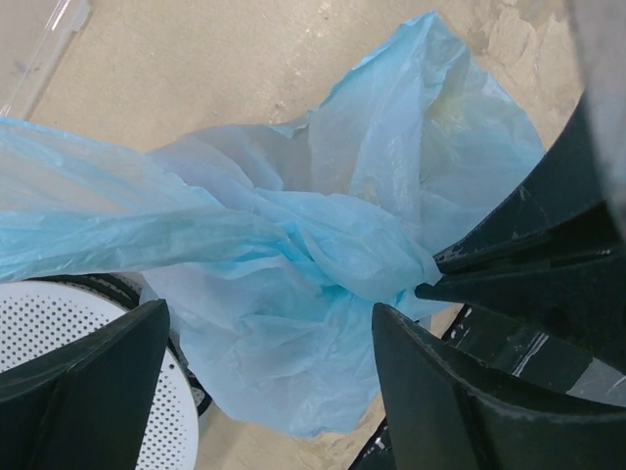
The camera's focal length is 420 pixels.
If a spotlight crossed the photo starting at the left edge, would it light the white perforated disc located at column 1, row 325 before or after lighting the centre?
before
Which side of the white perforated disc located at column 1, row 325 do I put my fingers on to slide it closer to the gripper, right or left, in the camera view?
left
